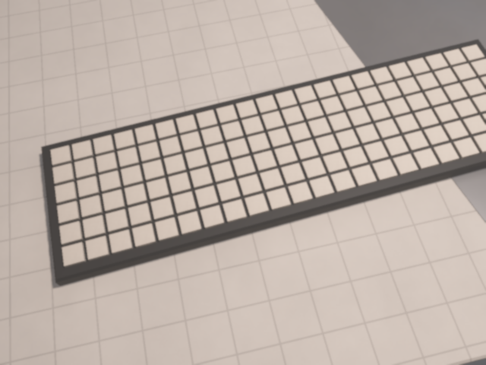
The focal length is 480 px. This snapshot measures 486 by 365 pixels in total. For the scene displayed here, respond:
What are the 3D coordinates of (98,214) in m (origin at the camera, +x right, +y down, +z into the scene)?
(-0.120, 0.026, 0.400)

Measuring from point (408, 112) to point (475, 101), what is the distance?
2.47 inches

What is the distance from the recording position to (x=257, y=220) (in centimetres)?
39.5

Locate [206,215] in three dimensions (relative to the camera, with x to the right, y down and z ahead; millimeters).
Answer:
(-30, 27, 394)

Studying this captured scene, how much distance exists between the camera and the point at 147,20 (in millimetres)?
522

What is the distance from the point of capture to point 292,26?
512 millimetres

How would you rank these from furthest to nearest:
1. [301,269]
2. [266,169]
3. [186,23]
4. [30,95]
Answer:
[186,23]
[30,95]
[266,169]
[301,269]

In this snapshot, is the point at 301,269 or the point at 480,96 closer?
the point at 301,269

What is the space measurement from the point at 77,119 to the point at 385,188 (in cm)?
29.3

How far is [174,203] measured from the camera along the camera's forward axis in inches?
15.89

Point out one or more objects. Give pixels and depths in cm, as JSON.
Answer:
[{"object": "keyboard", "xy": [263, 160], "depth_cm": 41.7}]

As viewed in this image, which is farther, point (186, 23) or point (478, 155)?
point (186, 23)

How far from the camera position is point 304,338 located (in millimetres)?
365

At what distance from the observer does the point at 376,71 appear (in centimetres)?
45.9

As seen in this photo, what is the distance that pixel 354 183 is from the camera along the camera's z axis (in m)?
0.404

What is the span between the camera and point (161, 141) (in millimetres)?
429

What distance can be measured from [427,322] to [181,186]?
223mm

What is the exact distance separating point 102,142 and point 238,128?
121 mm
